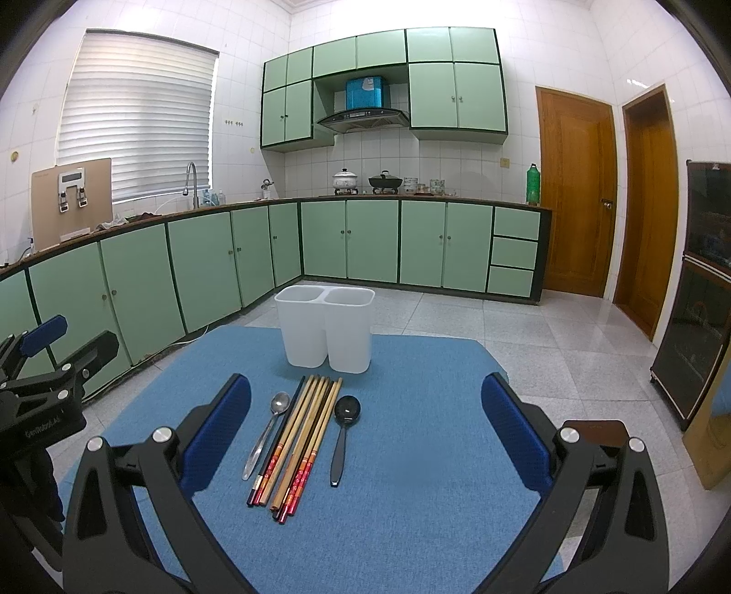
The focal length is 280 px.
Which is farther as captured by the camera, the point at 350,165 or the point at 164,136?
the point at 350,165

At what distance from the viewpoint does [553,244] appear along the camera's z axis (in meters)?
2.173

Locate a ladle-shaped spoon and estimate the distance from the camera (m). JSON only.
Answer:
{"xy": [343, 434], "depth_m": 0.311}

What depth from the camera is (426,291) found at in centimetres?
227.5

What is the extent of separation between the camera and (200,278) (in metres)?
1.492

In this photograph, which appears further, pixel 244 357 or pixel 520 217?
pixel 520 217

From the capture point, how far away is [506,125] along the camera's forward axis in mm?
1634

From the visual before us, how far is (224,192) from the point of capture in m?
2.134

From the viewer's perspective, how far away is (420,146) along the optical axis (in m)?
2.314

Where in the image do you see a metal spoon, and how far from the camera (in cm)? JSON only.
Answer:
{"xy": [279, 402], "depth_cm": 36.0}

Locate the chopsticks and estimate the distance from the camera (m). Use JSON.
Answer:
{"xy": [299, 441], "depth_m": 0.297}

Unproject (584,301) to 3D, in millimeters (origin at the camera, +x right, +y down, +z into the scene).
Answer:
(2031, 16, 2039)

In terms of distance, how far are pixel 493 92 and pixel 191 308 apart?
262.8cm

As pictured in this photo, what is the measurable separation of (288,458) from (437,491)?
0.169m

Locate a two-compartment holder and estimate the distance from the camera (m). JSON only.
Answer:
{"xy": [325, 332], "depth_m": 0.428}

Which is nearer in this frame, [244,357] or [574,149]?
[244,357]

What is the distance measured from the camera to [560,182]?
1.953 m

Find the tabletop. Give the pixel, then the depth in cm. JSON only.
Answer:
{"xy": [411, 503], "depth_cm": 22.3}

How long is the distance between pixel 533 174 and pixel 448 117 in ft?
2.621

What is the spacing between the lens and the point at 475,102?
164.5cm

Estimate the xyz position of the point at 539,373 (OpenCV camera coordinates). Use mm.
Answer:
(863, 365, 1170)

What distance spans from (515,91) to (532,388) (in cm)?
250.2
